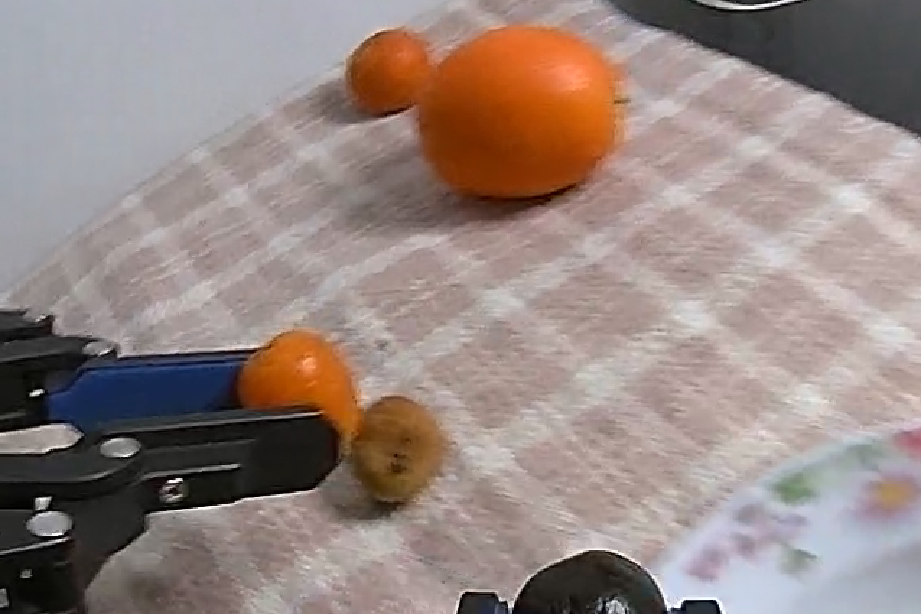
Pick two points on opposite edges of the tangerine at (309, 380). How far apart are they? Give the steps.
Real span: about 2.5 cm
Edge pixels: (249, 359), (358, 398)
Span in the image = sqrt((358 - 249)^2 + (398 - 359)^2) = 116 px
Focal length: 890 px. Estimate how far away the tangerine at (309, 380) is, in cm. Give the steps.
Distance = focal length * real span / span in the image = 890 * 2.5 / 116 = 19.2 cm
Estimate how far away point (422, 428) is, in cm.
24.3
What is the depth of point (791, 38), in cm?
53.7
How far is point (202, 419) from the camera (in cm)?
16.5
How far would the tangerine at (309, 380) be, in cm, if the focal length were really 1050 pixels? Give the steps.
Distance = focal length * real span / span in the image = 1050 * 2.5 / 116 = 22.6 cm
